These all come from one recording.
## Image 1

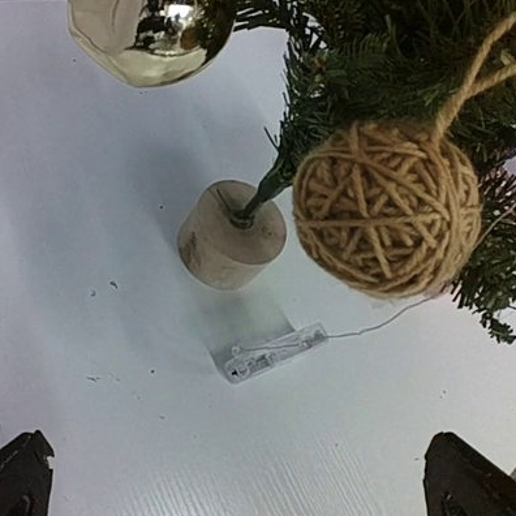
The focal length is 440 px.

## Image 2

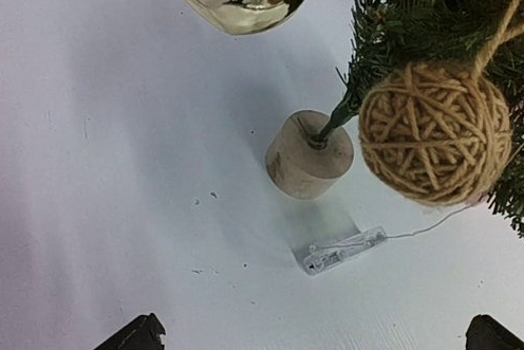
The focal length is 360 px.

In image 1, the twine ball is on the right.
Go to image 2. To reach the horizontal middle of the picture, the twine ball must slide left.
